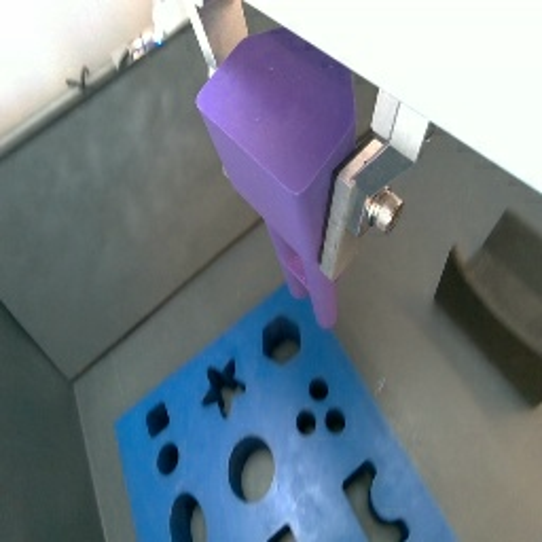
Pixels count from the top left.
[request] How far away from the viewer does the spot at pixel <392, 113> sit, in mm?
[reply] Estimated at 102 millimetres.
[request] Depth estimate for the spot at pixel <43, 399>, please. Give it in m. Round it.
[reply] Its depth is about 0.38 metres.
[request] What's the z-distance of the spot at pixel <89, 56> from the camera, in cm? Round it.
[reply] About 80 centimetres.
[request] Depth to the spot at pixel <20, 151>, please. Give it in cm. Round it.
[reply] Somewhere near 39 centimetres.
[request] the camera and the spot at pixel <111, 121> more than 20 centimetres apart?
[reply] Yep
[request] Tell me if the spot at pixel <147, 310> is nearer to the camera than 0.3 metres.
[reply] Nope
